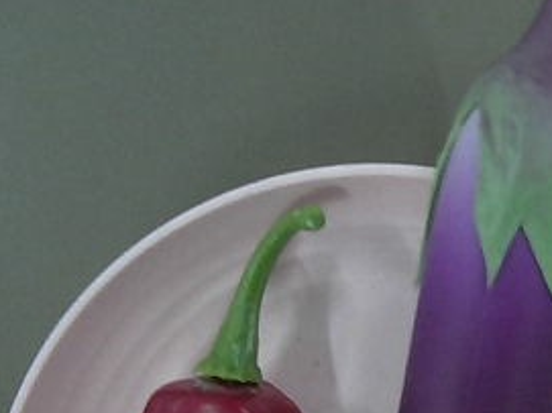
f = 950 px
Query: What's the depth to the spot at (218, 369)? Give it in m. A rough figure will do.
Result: roughly 0.24 metres
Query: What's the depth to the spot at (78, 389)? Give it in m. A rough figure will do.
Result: roughly 0.25 metres
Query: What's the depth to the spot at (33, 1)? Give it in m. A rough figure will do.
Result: roughly 0.29 metres
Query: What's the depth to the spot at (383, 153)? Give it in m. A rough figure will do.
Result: roughly 0.26 metres
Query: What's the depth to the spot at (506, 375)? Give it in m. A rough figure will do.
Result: roughly 0.19 metres
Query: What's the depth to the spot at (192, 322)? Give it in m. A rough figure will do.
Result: roughly 0.26 metres
